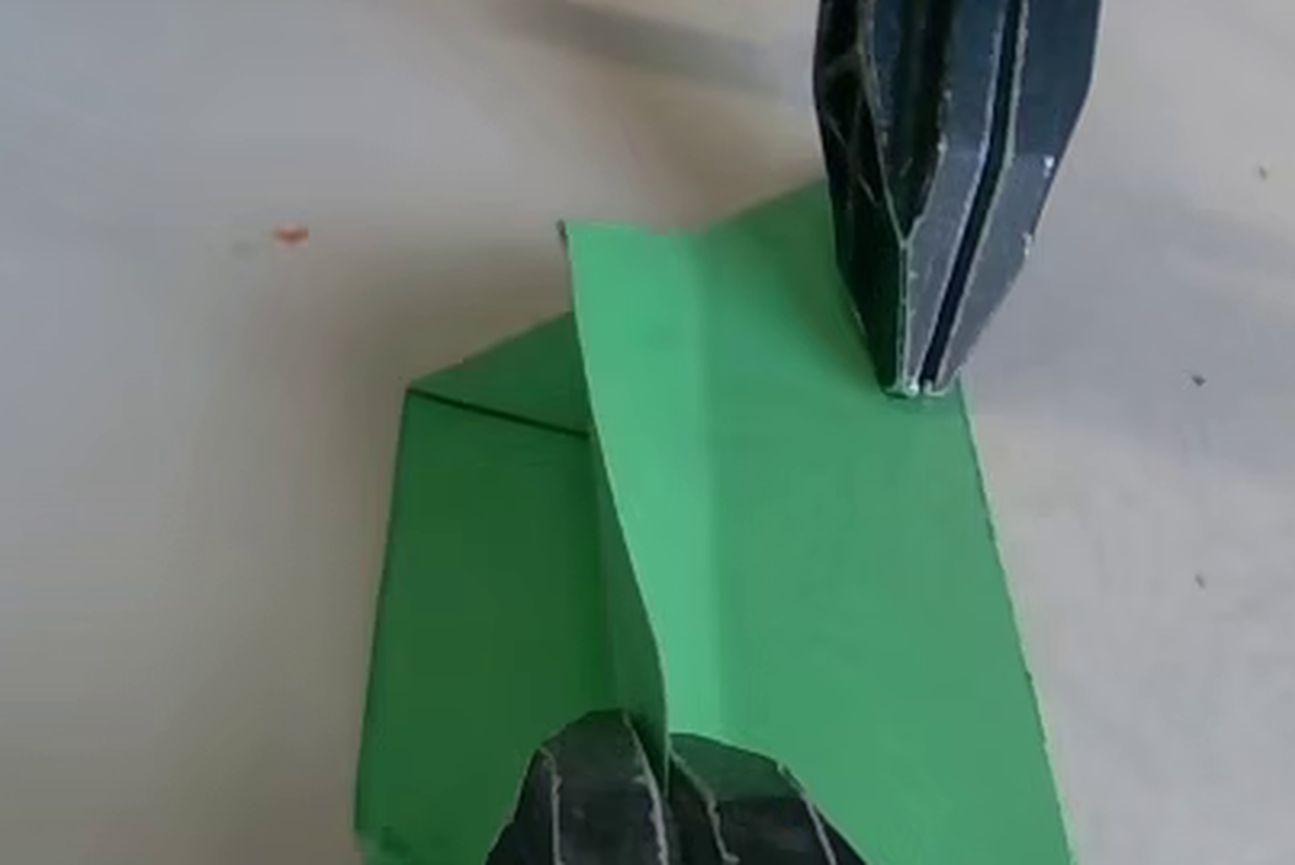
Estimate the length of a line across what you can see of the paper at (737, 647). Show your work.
Physical size ≈ 7.0 cm
Opposite edges: (381, 620), (1025, 670)
Size in pixels = √((1025 - 381)² + (670 - 620)²) = 646 px
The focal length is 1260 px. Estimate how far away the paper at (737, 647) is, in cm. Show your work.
Depth = focal length × physical size / size in pixels = 1260 × 7.0 / 646 = 13.7 cm
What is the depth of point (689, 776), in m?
0.08
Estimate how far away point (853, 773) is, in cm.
12.1
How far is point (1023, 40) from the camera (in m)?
0.15
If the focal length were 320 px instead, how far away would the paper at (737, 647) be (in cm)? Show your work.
Depth = focal length × physical size / size in pixels = 320 × 7.0 / 646 = 3.5 cm
